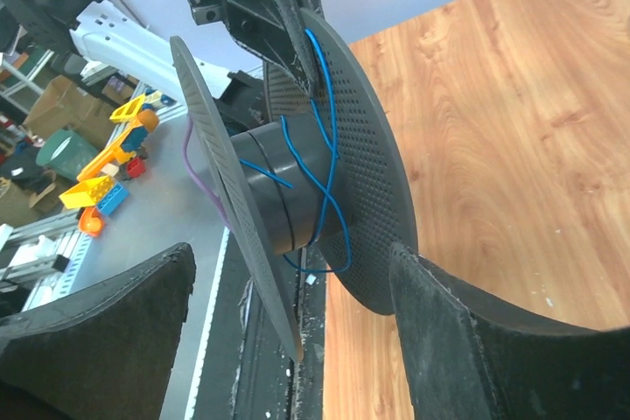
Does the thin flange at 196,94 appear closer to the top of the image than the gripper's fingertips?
yes
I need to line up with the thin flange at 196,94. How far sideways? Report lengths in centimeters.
left by 3.9 cm
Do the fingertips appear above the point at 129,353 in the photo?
yes
